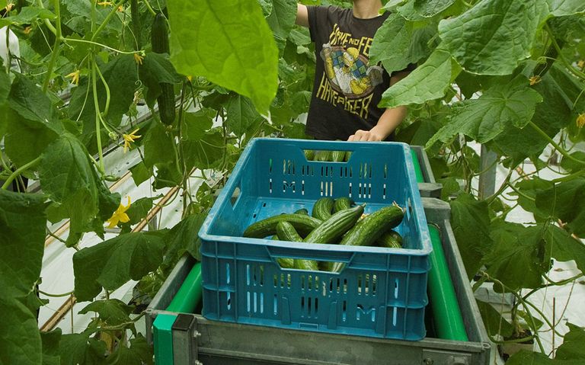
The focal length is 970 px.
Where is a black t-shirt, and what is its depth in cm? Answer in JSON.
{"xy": [344, 73], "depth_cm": 318.3}
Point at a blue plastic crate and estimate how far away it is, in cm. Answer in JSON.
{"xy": [316, 294], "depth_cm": 180.9}
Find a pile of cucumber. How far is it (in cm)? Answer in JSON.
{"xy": [331, 228], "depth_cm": 206.7}
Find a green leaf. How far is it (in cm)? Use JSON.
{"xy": [492, 112], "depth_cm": 192.6}
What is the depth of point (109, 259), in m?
2.478
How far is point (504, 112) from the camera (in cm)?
191.7
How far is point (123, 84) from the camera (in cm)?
225.8
